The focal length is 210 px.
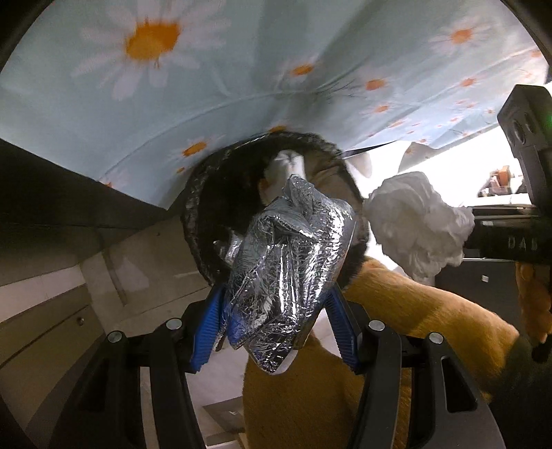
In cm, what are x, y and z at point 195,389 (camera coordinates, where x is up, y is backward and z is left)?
(-73.2, -72.9, 37.5)

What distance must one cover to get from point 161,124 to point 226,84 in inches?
1.93

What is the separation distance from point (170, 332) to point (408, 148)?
2.904ft

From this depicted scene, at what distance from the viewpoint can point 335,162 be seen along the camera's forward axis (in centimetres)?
27.7

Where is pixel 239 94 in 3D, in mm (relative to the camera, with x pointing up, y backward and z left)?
(97, -129, 27)

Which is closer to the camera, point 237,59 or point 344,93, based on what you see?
point 237,59

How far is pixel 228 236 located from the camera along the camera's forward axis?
0.284m

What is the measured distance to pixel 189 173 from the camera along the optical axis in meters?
0.246

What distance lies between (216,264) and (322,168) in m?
0.197

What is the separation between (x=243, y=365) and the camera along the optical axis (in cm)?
80.2

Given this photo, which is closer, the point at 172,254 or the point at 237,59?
the point at 237,59

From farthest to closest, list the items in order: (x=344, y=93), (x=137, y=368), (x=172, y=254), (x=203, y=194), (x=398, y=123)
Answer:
1. (x=172, y=254)
2. (x=398, y=123)
3. (x=203, y=194)
4. (x=344, y=93)
5. (x=137, y=368)

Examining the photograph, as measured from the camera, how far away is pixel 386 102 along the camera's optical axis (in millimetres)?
184

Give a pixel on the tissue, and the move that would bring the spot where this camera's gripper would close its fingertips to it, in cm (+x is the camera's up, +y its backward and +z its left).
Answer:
[417,225], offset (3.8, 3.0, -7.9)

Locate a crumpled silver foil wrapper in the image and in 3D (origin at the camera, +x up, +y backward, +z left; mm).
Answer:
(286, 256), at (-11, -95, -4)

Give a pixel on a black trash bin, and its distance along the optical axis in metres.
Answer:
(197, 211), 0.221 metres

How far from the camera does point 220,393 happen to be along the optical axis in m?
0.765

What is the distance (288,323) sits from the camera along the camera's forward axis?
0.294 feet

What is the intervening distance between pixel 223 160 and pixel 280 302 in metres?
0.187

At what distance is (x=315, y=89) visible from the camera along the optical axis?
14.8 cm
